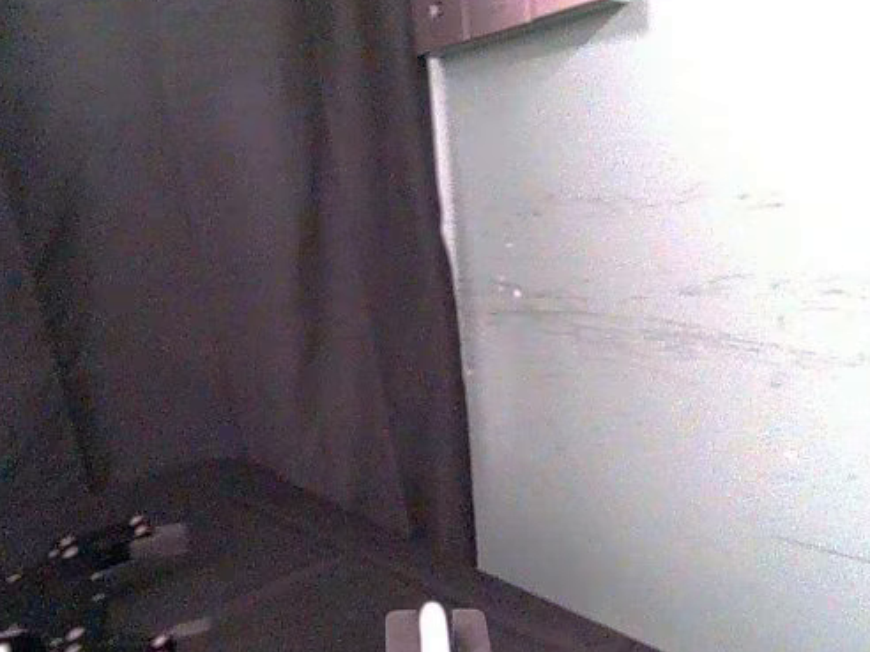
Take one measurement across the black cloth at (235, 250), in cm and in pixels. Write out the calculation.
Physical span ≈ 47.9 cm
Edges: (33, 276), (437, 226)
Span in the image = √((437 − 33)² + (276 − 226)²) = 407 px
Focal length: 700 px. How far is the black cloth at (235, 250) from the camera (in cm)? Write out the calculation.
Distance from the camera = focal length × physical span / span in the image = 700 × 47.9 / 407 = 82.4 cm
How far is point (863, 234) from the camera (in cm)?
58.3
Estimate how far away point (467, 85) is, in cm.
84.6
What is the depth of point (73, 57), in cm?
72.6
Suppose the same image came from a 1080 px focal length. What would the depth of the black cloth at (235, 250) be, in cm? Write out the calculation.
Distance from the camera = focal length × physical span / span in the image = 1080 × 47.9 / 407 = 127.1 cm
